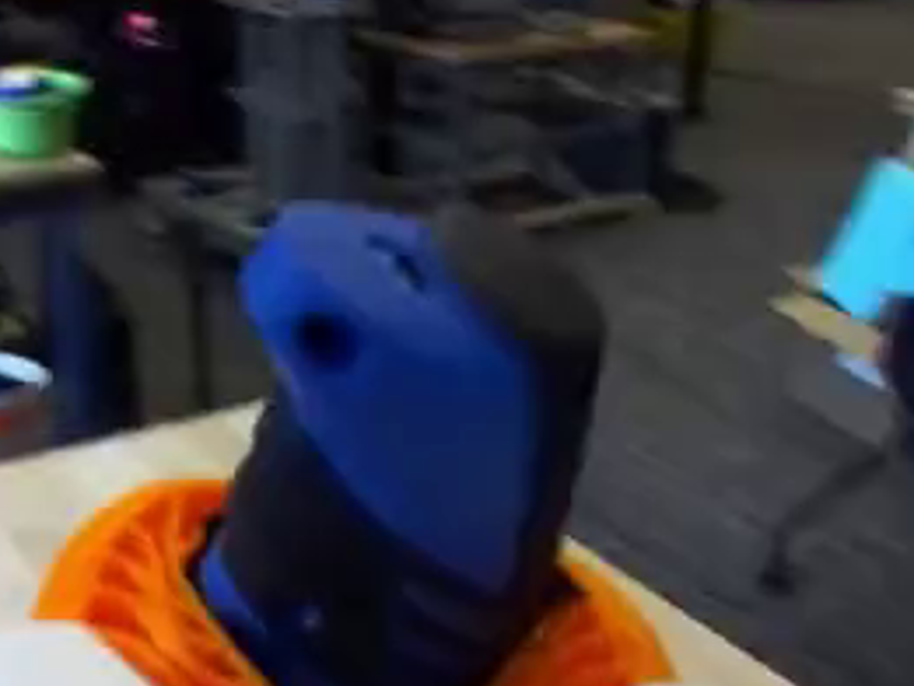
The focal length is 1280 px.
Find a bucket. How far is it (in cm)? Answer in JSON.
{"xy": [22, 96], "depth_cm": 242.3}
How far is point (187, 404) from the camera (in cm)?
327.5
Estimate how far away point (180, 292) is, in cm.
406.0
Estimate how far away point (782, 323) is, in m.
4.039
